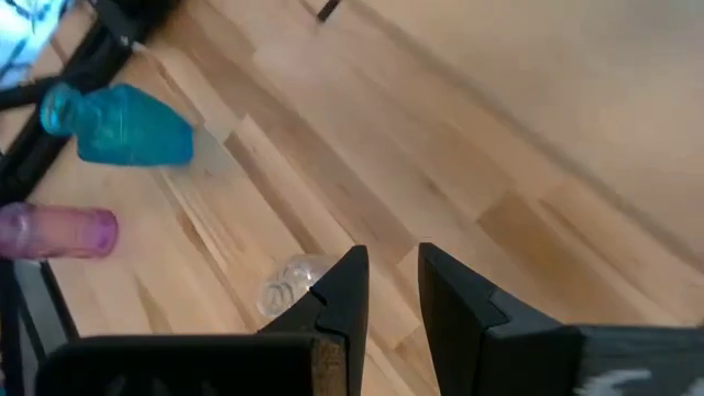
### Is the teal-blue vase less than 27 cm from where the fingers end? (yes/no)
No.

